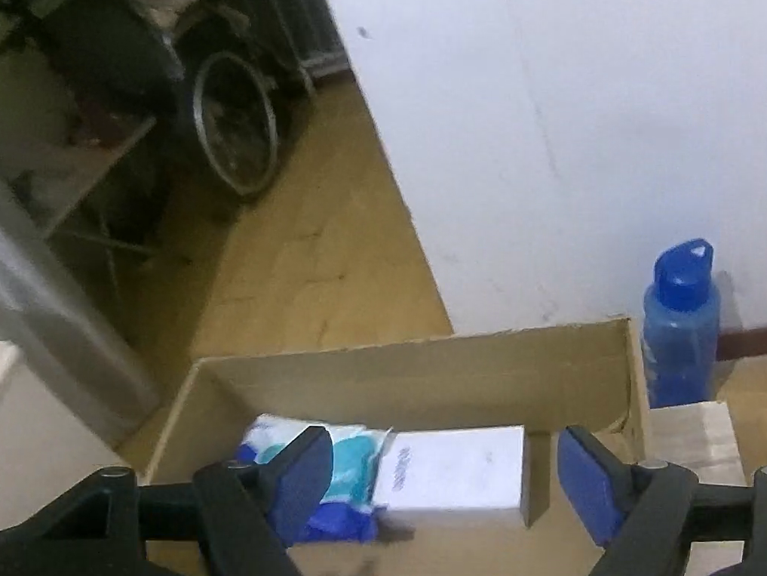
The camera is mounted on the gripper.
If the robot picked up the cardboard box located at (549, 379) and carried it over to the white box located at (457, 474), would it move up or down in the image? down
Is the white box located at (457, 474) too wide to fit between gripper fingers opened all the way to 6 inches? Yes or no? no
